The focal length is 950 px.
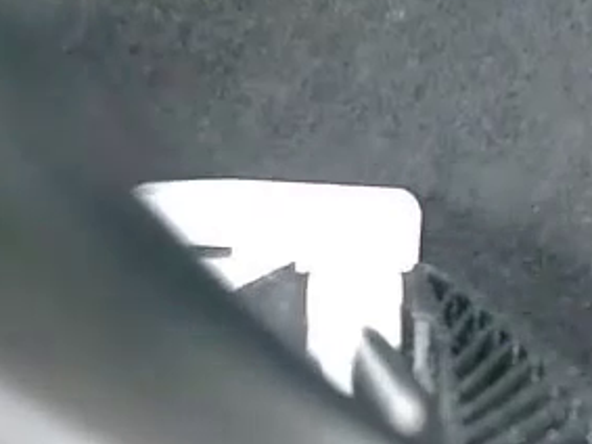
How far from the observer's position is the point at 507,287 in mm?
161

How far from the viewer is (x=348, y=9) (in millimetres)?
161

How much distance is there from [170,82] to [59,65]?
0.063 ft

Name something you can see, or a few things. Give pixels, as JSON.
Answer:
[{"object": "white plug", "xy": [287, 246]}]

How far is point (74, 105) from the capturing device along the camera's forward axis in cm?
16.9

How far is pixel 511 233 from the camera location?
0.524 ft

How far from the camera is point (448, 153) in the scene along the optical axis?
0.526 feet

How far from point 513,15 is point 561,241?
0.04m

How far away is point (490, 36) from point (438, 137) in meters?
0.02

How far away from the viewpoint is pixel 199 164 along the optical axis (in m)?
0.17

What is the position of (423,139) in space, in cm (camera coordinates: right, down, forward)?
(2.2, -1.4, 16.1)

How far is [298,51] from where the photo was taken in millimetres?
163

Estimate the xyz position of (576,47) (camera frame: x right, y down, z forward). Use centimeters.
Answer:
(4.7, -3.0, 15.6)

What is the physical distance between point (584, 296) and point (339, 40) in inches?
2.38

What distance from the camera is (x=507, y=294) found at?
0.527ft
